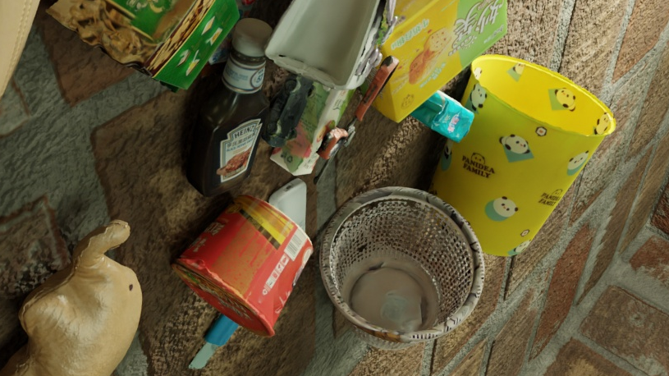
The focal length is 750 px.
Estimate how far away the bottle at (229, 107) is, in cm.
74.4
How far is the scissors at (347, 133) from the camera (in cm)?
88.4
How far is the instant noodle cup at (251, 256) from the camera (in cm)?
84.4
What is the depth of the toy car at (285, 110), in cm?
84.4
